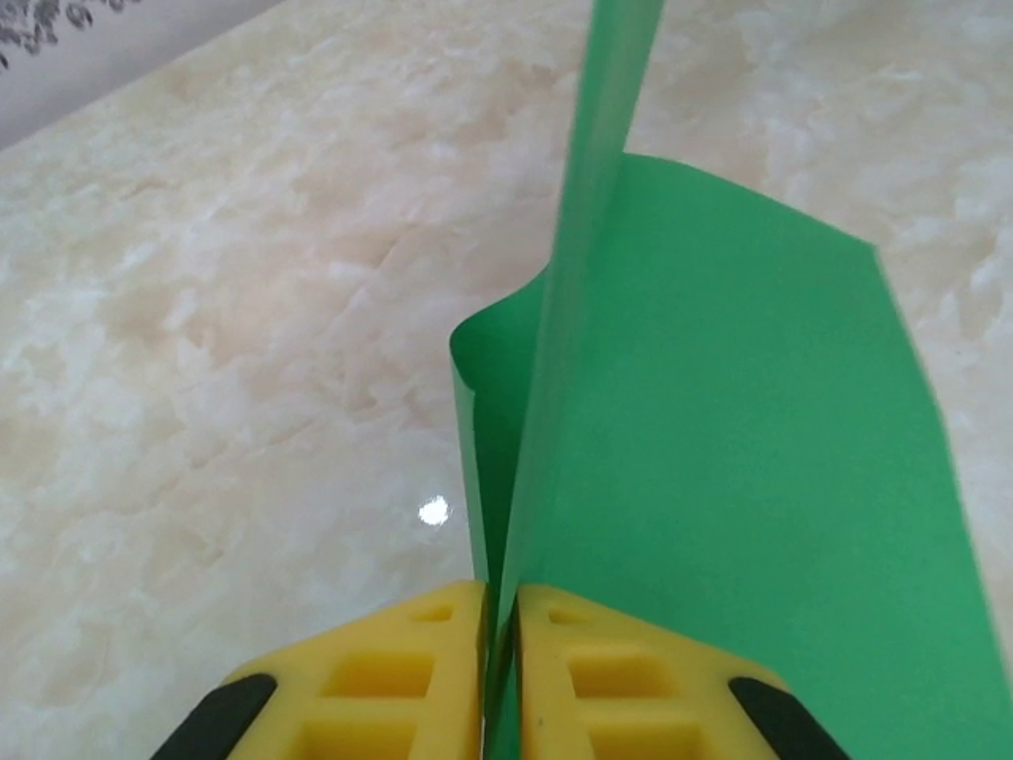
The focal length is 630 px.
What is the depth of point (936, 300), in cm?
24.2
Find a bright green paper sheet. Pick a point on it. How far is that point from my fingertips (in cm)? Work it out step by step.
Where the fingertips would meet: at (501, 612), depth ≈ 9.4 cm
Bright green paper sheet: at (705, 442), depth ≈ 22.4 cm
Ahead = object depth - fingertip depth = 22.4 - 9.4 = 13.0 cm
Right of the fingertips ≈ 7.4 cm
Down from the fingertips ≈ -1.4 cm
Total distance = √(ahead² + right² + down²) = √(13.0² + 7.4² + (-1.4)²) = 15.0 cm
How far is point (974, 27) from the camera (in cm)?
30.2
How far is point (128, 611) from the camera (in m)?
0.245
